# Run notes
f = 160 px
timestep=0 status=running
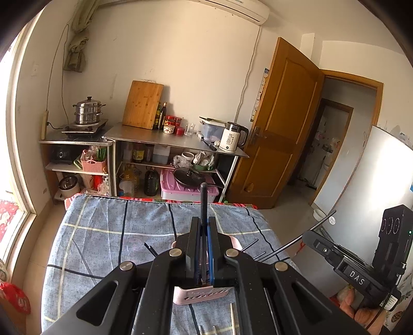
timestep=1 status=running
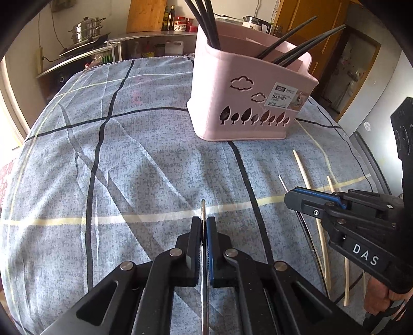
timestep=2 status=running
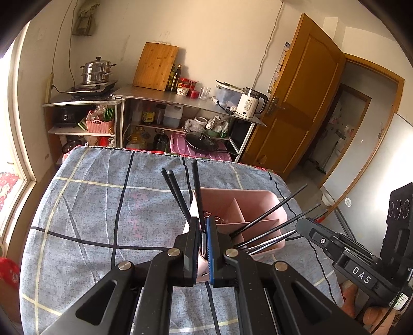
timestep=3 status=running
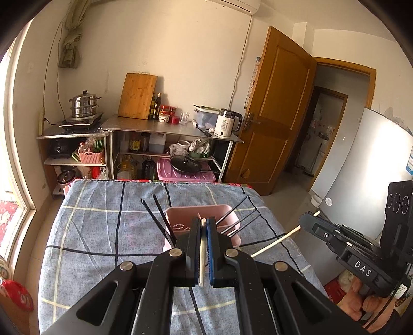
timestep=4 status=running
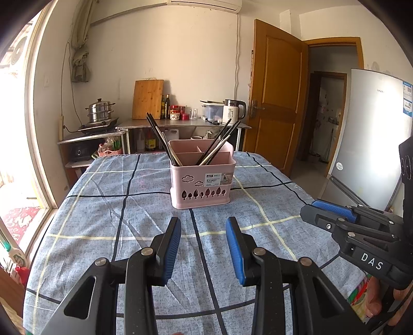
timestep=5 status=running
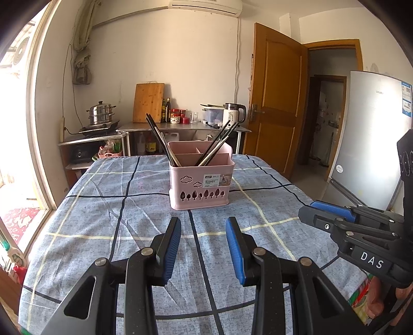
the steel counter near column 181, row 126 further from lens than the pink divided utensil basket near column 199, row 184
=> yes
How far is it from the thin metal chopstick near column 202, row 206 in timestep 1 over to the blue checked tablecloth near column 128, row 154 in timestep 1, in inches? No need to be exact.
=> 4
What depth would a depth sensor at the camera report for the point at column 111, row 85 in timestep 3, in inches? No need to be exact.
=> 44
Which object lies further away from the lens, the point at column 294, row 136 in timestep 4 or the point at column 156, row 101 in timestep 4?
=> point at column 294, row 136 in timestep 4
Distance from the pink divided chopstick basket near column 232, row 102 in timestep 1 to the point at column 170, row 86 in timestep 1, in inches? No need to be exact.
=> 6
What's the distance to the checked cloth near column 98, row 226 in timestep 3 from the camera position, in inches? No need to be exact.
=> 14
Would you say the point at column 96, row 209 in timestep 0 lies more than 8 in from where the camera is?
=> yes
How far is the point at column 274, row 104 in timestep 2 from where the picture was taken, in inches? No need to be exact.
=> 46
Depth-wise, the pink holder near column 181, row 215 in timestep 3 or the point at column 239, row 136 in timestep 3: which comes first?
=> pink holder near column 181, row 215 in timestep 3
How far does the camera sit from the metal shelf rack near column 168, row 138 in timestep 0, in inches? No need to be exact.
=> 50
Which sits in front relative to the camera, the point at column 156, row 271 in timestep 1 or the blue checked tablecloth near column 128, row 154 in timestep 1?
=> point at column 156, row 271 in timestep 1
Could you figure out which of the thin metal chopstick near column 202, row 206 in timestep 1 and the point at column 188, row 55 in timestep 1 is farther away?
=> point at column 188, row 55 in timestep 1
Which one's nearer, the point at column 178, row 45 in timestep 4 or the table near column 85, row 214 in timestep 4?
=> table near column 85, row 214 in timestep 4
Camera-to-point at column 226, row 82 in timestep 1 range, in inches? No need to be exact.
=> 5
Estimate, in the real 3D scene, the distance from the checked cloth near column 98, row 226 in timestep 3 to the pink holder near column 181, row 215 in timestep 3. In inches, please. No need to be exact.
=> 10
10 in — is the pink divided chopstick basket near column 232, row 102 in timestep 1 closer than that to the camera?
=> yes
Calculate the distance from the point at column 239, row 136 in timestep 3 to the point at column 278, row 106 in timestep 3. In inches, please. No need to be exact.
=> 21
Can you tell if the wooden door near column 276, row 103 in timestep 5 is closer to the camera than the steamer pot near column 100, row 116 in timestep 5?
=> no
